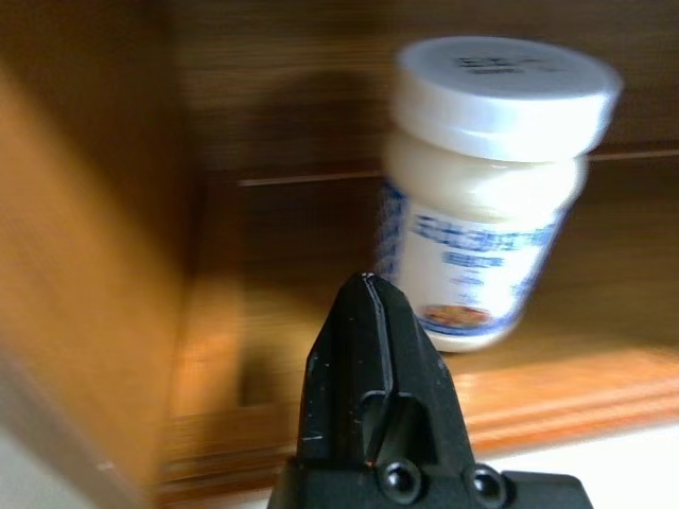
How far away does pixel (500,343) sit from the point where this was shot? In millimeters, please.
approximately 162 millimeters
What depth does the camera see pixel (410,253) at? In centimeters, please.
approximately 13.9 centimeters
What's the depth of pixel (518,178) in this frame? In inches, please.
approximately 4.4 inches
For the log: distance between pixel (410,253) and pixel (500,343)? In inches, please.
approximately 2.3 inches
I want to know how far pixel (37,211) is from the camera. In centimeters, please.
approximately 7.2 centimeters
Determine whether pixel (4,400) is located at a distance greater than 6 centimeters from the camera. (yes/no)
yes
